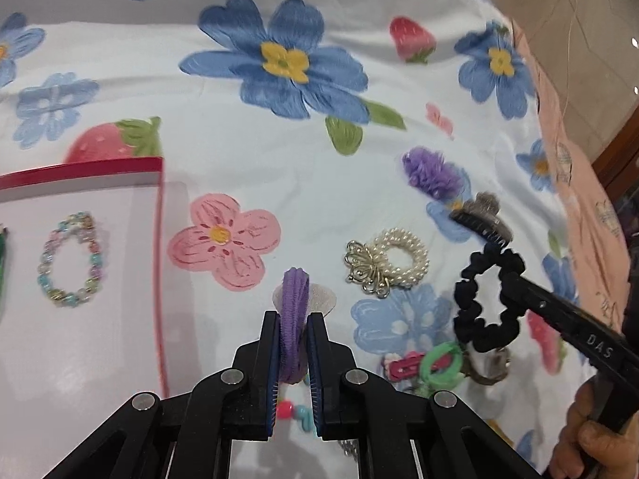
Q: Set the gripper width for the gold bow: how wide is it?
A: ~4.6 centimeters
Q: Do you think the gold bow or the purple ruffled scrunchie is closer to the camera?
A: the gold bow
